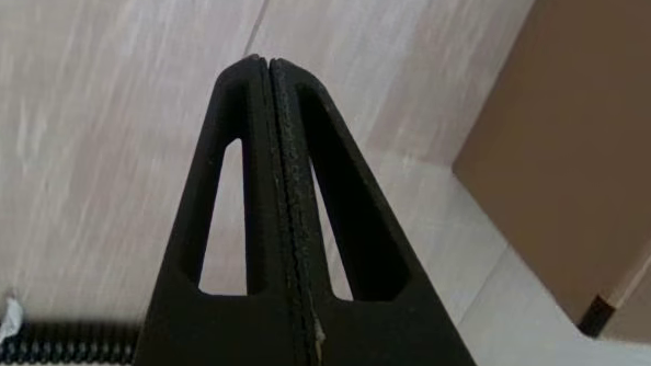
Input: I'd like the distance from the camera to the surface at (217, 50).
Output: The camera is 31.7 cm from the surface at (217, 50).
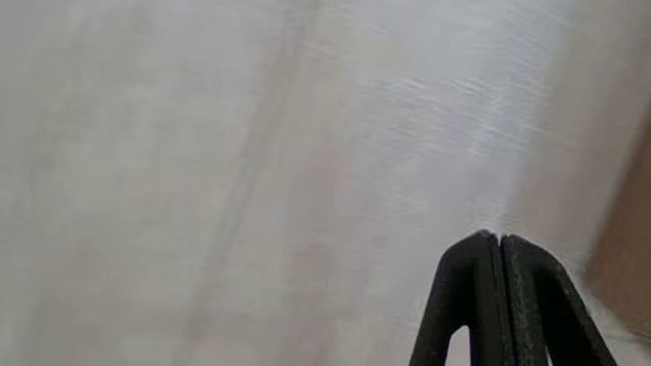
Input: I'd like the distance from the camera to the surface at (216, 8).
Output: The camera is 29.8 cm from the surface at (216, 8).
